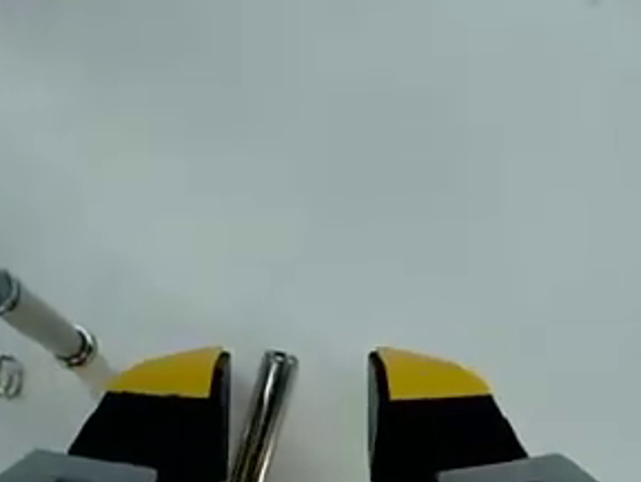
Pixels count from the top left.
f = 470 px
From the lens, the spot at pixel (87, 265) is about 0.162 m away.
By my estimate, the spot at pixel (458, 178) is 0.198 m from the camera.
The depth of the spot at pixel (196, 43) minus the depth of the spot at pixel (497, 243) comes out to 0.039 m.
